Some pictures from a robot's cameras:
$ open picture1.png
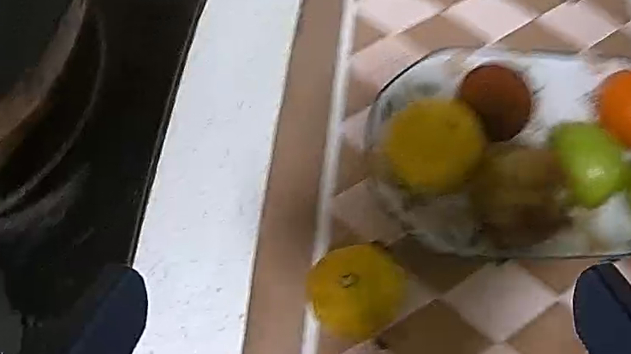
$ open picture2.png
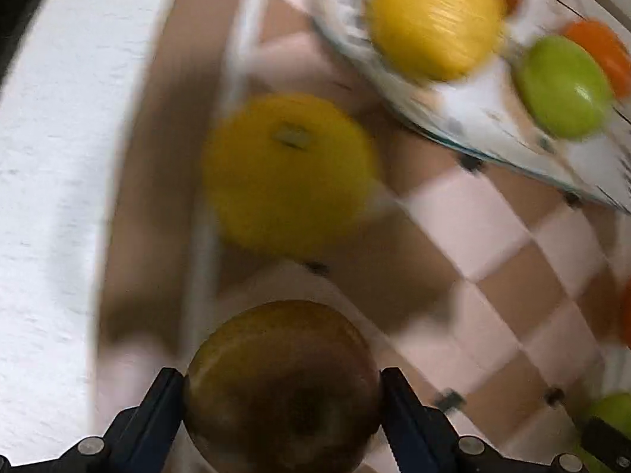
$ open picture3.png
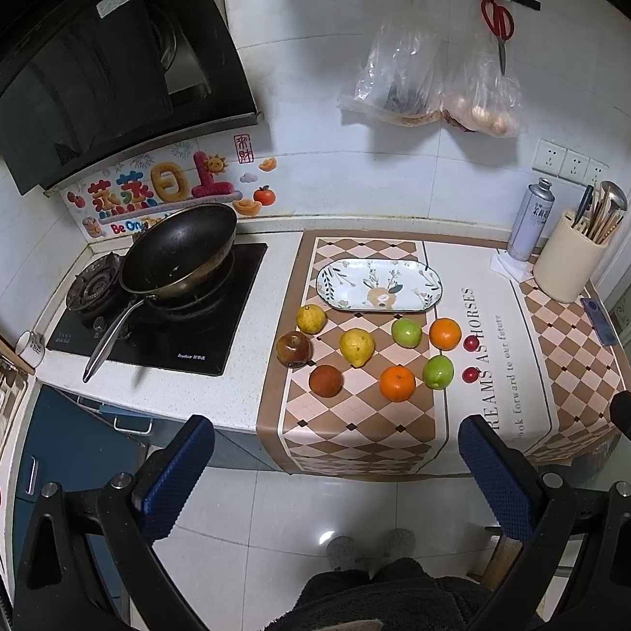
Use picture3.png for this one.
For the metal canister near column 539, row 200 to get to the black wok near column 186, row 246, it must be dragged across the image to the left.
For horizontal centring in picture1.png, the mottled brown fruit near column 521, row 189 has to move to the left.
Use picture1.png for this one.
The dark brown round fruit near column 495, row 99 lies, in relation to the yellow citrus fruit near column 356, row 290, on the right side of it in the image.
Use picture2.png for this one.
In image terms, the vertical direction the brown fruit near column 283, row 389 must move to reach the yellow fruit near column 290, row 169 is up.
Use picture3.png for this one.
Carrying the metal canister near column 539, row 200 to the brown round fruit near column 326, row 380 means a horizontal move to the left in the frame.
